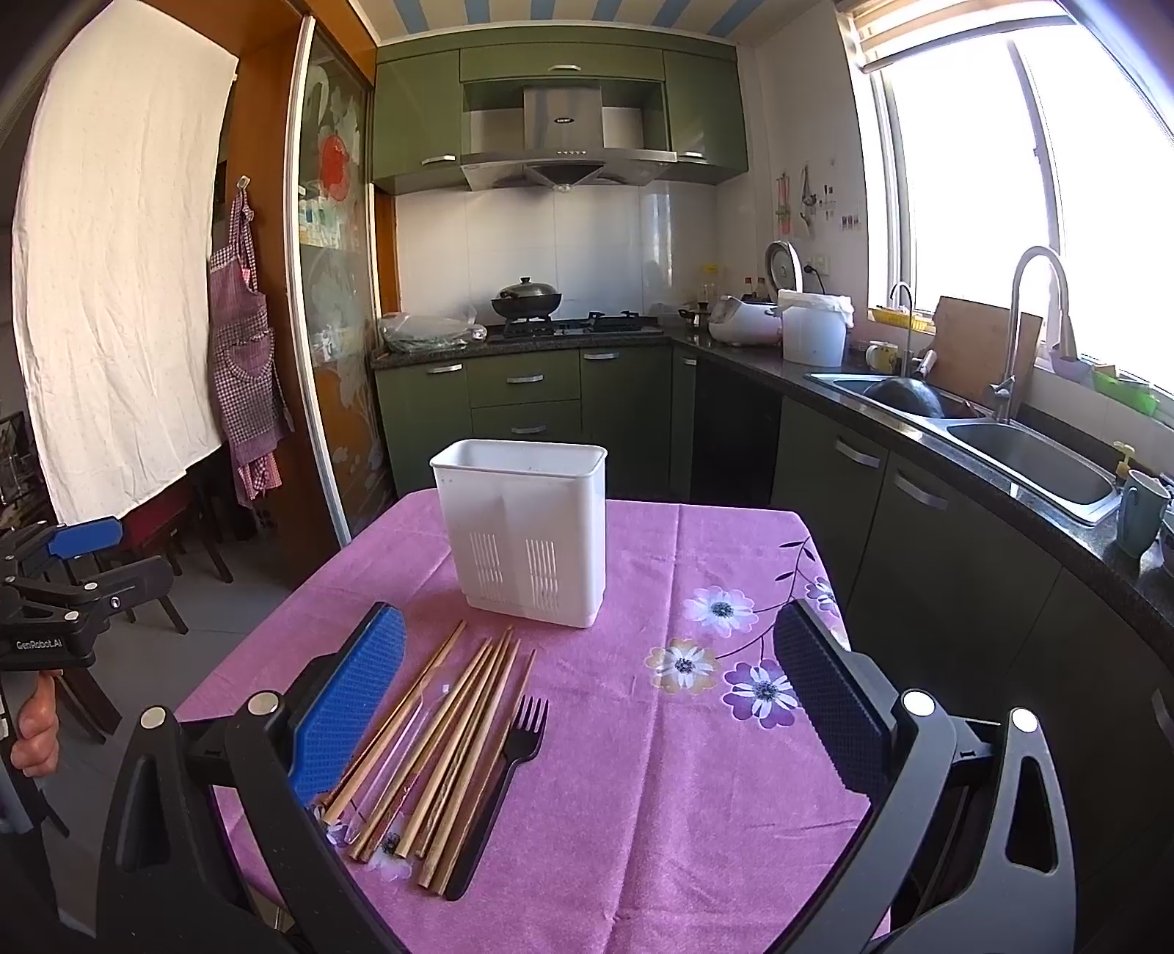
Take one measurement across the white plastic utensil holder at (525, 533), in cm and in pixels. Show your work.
Real size ≈ 16.3 cm
Edges: (517, 616), (518, 440)
Size in the image = √((518 − 517)² + (616 − 440)²) = 176 px
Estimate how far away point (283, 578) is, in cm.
161.7
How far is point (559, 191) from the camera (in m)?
1.974
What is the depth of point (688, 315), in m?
2.014
